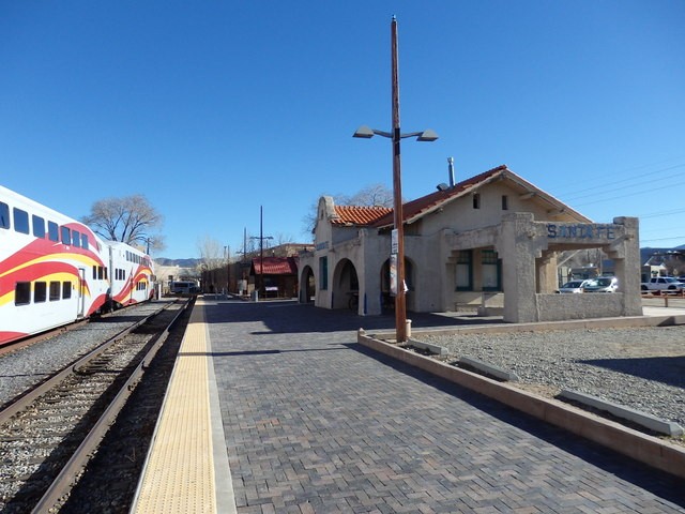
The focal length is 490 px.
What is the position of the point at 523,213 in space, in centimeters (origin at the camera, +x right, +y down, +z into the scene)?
(625, -149, 1673)

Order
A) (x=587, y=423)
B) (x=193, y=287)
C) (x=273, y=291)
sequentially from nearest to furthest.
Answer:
(x=587, y=423) → (x=273, y=291) → (x=193, y=287)

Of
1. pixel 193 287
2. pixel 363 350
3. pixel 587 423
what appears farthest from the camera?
pixel 193 287

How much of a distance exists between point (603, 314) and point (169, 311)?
25.1 meters

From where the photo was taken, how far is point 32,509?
13.7 ft

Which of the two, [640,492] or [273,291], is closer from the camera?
[640,492]

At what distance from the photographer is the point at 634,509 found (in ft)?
11.9

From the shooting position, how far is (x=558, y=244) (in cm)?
1814

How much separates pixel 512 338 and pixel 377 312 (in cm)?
814

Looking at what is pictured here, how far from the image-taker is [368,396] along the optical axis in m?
7.05

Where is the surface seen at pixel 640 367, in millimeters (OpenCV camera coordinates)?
(5448, 2025, 8883)

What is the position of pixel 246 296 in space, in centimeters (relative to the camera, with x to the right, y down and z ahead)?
(-1047, 427, 5312)

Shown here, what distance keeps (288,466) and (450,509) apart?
1572 millimetres

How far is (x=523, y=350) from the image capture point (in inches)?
434

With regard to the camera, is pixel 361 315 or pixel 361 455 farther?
pixel 361 315

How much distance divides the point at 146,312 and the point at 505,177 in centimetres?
2192

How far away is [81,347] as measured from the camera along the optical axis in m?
13.8

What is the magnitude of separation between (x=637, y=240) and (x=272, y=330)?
13.9m

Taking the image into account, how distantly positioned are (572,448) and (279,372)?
17.4 ft

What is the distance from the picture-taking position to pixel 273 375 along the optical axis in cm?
865

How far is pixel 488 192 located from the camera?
23312mm

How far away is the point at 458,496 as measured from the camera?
12.6ft
